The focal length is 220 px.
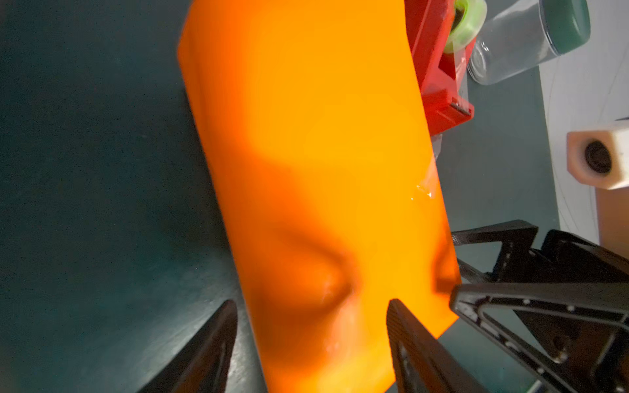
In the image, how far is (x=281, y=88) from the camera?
3.64 inches

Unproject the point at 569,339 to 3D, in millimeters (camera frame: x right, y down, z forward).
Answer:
(133, 71, 113)

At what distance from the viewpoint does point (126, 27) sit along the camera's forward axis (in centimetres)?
13.3

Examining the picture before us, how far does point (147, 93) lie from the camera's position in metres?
0.14

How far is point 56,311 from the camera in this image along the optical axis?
0.11 m

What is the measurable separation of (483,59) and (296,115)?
0.38 meters

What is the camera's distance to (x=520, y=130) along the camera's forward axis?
41.9cm

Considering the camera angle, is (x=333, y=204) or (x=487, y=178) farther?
(x=487, y=178)

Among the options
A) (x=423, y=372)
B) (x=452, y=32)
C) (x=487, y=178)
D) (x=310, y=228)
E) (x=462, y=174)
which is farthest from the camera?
(x=487, y=178)

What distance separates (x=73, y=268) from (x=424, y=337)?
168 mm

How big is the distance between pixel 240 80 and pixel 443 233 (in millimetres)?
144

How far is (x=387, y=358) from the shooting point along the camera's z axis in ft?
0.39

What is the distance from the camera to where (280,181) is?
3.76 inches

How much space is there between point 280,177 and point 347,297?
0.206 feet

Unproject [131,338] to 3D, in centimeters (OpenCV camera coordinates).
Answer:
(-10.3, 7.9, 12.6)

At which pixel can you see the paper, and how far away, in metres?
(323, 136), 0.101 metres

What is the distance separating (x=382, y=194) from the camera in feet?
0.38

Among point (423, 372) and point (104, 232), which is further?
point (104, 232)
